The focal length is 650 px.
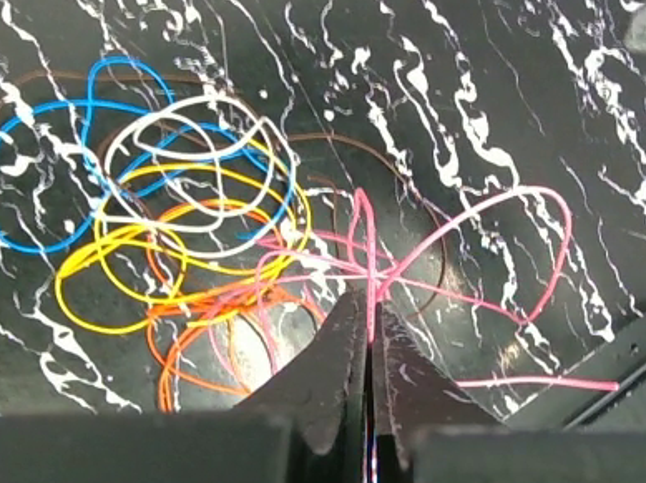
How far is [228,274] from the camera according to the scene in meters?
0.43

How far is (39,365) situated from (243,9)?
0.27 meters

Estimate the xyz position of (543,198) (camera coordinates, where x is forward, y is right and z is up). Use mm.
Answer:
(508, 178, 35)

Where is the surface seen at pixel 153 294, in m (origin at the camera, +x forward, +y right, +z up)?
(0.420, -0.106, -0.033)

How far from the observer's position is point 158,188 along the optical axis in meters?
0.43

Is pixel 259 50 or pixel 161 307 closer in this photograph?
pixel 161 307

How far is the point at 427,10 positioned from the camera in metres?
0.51

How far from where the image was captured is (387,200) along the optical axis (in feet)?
1.55

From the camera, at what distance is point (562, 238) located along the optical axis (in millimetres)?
507

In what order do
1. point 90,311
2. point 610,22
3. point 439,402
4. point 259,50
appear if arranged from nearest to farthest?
point 439,402, point 90,311, point 259,50, point 610,22

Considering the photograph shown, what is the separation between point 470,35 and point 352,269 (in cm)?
21.9

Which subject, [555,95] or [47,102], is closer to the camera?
[47,102]

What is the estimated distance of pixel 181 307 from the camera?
422mm

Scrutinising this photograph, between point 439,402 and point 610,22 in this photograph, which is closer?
point 439,402

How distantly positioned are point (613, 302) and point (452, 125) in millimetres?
197

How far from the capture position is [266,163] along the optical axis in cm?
45.2

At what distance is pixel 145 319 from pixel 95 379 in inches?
1.76

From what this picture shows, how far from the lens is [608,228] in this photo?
1.706ft

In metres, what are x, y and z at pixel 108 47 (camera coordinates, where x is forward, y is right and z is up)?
(0.437, -0.141, 0.129)

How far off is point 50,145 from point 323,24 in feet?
0.68

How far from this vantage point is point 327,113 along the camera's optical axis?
18.50 inches

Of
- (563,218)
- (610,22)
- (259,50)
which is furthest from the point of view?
(610,22)

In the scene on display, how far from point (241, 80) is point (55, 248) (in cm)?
16.4
